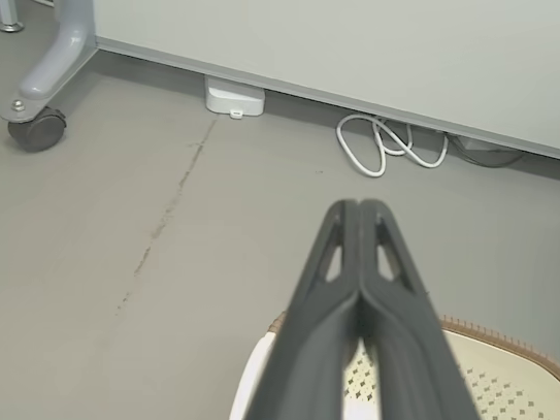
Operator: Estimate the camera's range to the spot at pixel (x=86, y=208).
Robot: 65.9 cm.
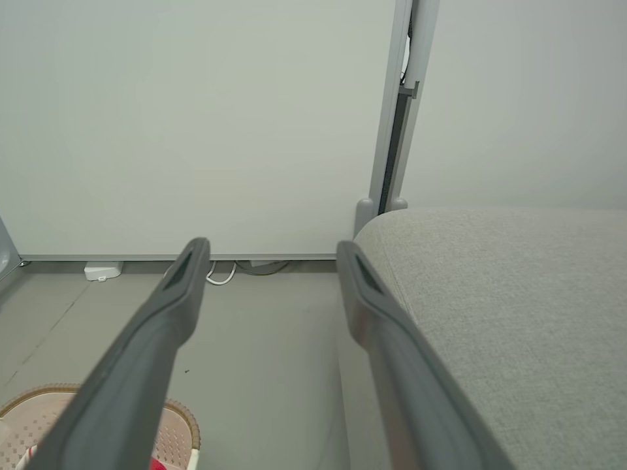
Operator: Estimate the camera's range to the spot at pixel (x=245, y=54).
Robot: 58.2 cm.
